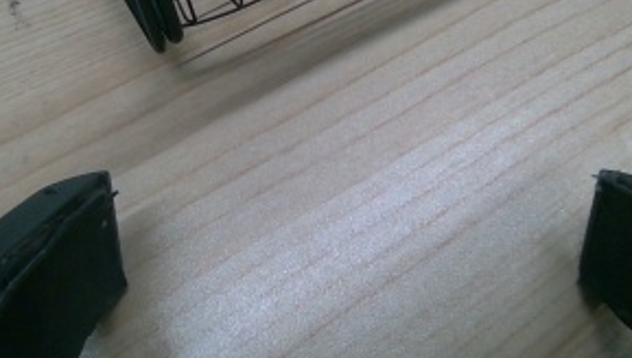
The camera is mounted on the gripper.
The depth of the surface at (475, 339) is 9.4cm.
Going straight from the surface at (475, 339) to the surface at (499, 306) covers 0.8cm.
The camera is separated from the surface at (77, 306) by 7.0cm.
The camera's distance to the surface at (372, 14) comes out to 12.7cm.
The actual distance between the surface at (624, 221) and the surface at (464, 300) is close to 3.3cm.
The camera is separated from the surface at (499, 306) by 9.7cm.
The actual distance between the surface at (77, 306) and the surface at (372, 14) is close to 10.0cm.
